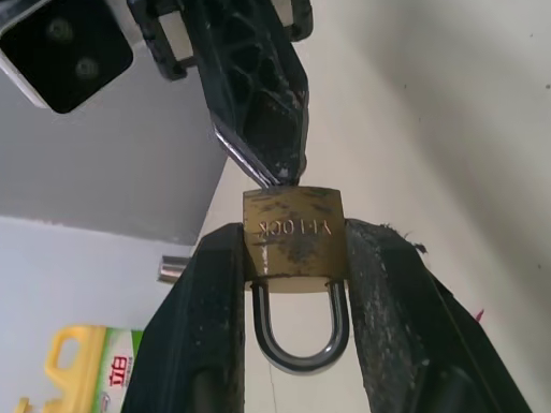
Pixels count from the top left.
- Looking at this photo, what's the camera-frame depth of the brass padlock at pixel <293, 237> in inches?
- 3.7in
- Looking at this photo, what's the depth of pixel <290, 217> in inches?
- 3.8in
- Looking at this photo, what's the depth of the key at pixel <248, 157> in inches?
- 4.4in
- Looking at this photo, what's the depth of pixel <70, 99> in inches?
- 6.6in
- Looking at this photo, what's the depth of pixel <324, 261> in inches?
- 3.6in
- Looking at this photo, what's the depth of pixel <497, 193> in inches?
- 7.0in
